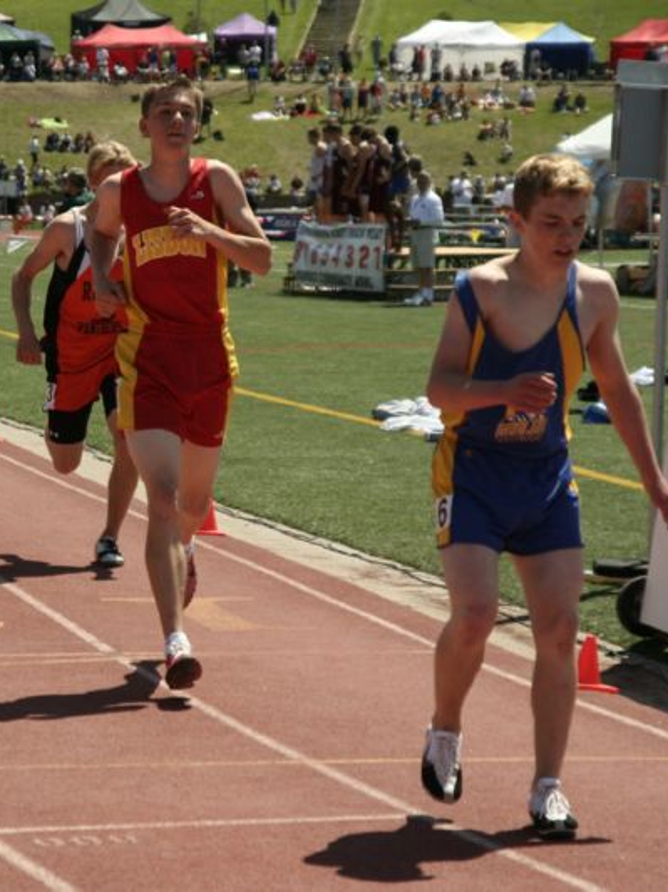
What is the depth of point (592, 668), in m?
8.516
